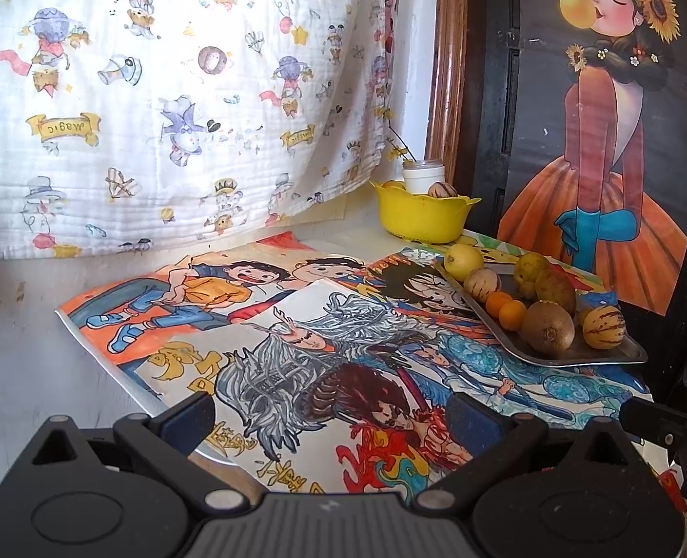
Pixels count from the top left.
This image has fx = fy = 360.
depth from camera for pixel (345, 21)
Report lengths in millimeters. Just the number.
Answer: 453
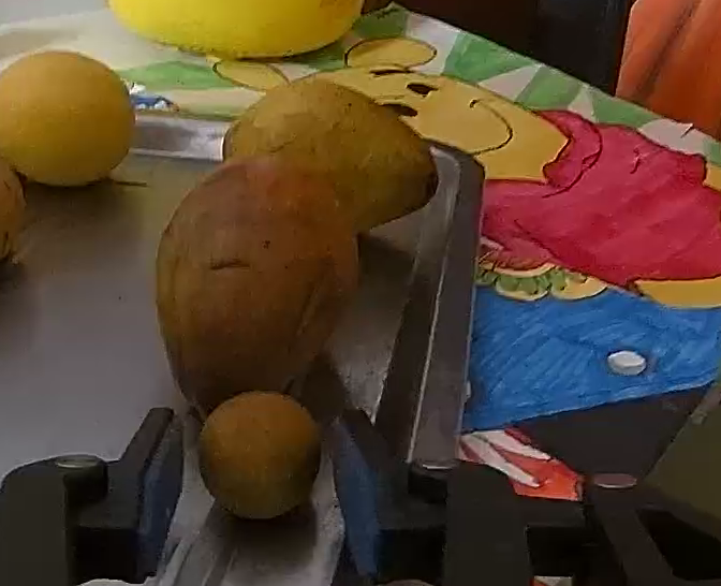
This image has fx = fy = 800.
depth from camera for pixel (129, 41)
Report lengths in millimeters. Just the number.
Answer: 492
